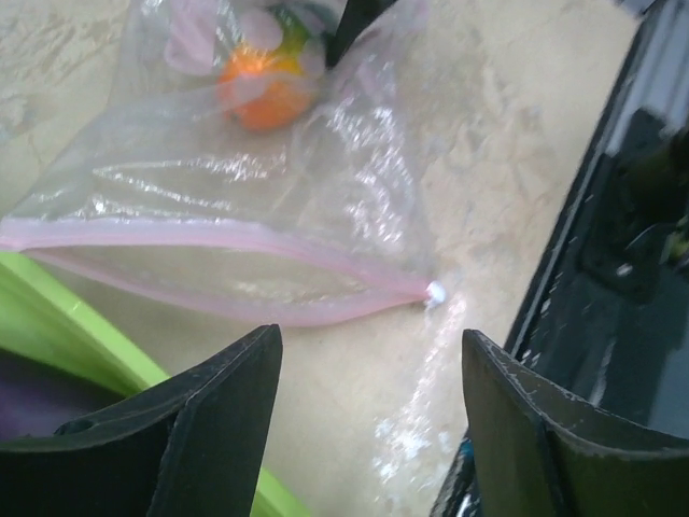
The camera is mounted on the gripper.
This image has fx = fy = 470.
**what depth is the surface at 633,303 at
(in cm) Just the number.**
35.8

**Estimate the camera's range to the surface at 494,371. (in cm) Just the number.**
10.0

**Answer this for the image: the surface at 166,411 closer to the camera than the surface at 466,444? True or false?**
True.

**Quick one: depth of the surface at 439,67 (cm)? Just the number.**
40.1

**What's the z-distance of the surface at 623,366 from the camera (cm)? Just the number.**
33.8

